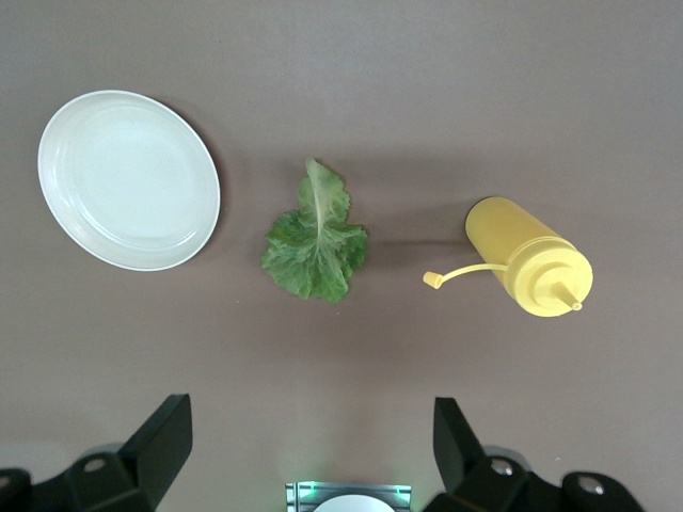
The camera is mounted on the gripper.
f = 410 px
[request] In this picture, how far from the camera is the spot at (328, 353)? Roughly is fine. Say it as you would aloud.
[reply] Twenty-two inches
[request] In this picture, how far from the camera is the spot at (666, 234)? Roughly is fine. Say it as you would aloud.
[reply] Nineteen inches
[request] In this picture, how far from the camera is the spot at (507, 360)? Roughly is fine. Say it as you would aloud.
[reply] Twenty-two inches
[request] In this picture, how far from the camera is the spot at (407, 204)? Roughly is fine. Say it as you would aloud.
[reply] Nineteen inches
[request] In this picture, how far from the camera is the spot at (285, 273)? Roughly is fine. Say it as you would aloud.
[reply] Twenty inches
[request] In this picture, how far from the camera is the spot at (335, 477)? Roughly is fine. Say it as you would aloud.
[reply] Twenty-five inches
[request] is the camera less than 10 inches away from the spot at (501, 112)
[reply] No
